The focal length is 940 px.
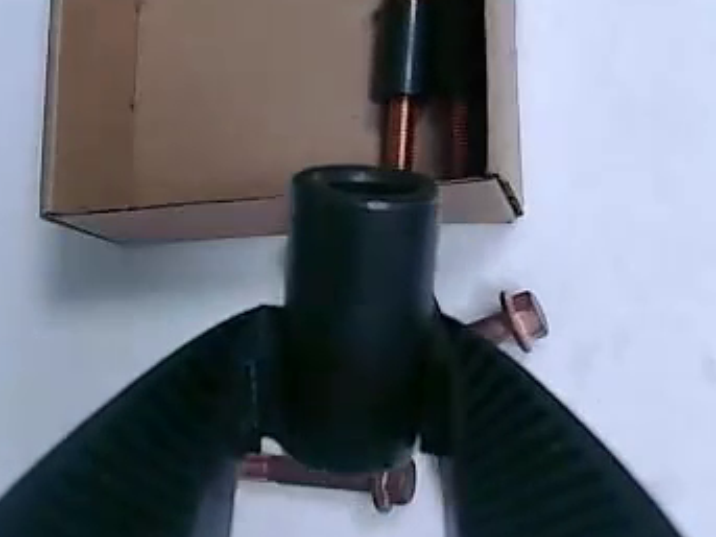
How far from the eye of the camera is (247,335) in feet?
0.41

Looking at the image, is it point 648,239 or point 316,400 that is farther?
point 648,239

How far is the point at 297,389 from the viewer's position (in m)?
0.12

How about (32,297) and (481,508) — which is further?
(32,297)

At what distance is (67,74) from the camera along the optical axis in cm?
31.8

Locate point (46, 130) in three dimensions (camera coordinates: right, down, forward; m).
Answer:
(-0.102, -0.045, 0.310)

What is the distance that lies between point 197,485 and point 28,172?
0.30 meters

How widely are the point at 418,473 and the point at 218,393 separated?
0.670 feet

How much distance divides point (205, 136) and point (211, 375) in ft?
0.79

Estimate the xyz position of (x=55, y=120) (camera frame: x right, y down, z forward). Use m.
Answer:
(-0.099, -0.049, 0.310)

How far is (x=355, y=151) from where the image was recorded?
1.076 feet

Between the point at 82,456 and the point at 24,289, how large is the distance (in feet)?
0.93

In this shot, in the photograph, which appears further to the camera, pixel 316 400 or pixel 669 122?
pixel 669 122

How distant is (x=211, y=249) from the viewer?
343 mm

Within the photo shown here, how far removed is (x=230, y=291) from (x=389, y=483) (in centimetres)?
8.8

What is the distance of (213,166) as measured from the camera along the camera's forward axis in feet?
1.13

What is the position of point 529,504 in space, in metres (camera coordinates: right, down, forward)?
(0.017, 0.023, 0.094)

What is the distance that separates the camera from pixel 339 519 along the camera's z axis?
312 millimetres

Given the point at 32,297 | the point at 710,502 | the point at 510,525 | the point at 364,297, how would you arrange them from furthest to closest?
the point at 32,297
the point at 710,502
the point at 364,297
the point at 510,525

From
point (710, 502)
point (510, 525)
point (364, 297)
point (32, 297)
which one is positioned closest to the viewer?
point (510, 525)

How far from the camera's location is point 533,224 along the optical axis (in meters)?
0.31

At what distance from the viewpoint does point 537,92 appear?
0.32 m

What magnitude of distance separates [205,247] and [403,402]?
229mm
